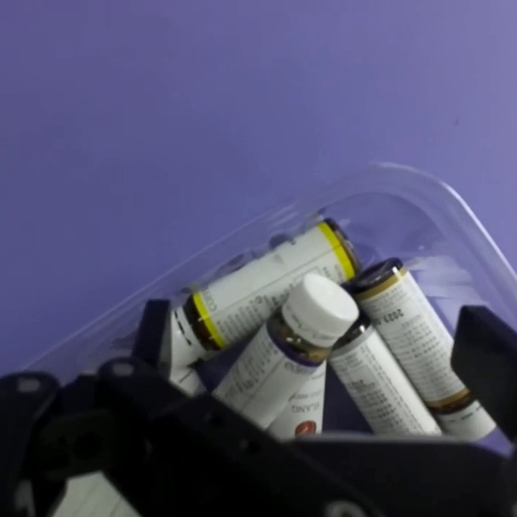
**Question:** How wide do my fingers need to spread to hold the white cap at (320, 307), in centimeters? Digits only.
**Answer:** 2.2

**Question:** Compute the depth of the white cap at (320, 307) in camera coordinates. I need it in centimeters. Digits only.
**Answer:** 17.1

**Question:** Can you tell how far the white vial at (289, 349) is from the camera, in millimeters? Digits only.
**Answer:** 179

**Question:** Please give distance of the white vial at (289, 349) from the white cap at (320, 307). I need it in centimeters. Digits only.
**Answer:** 1.9

